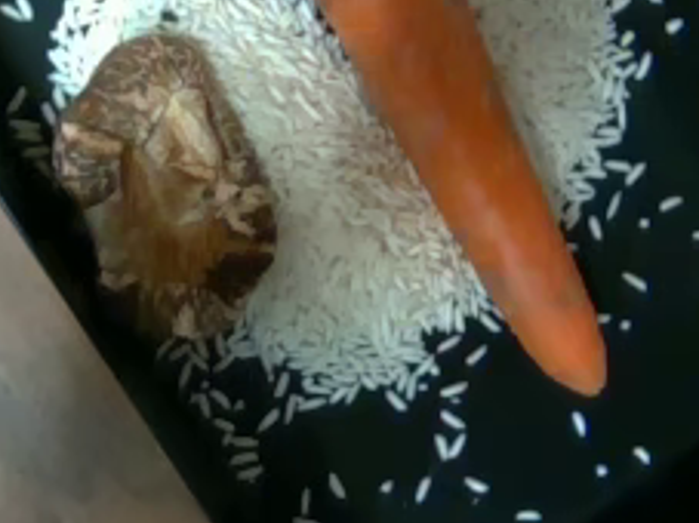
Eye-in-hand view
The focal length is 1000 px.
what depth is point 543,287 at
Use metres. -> 0.237 m
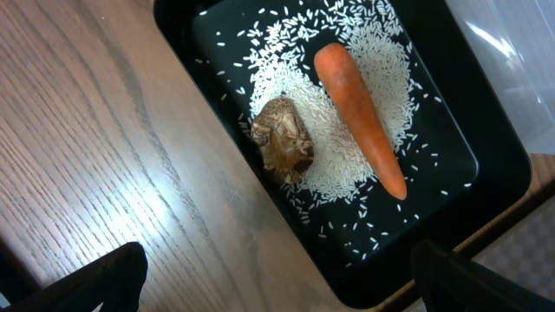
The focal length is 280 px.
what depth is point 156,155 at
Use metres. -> 0.223 m
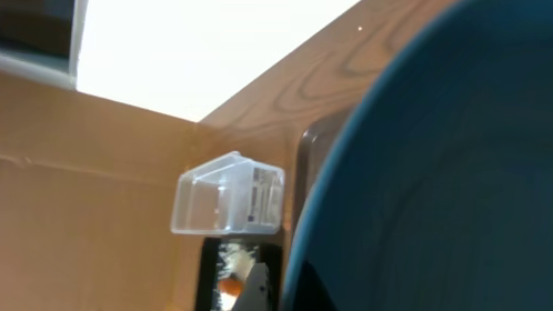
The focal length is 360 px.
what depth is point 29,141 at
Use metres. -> 0.942 m
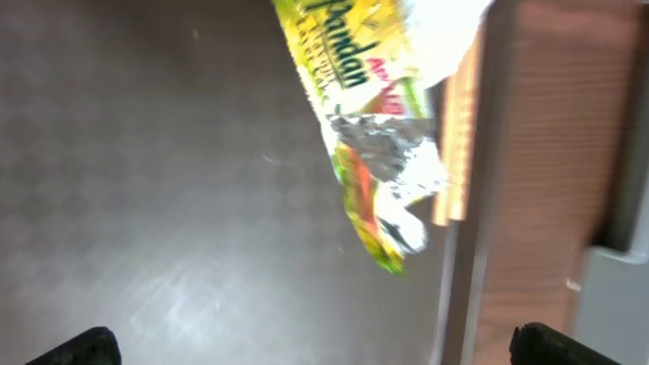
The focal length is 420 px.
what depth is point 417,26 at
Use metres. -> 0.197 m
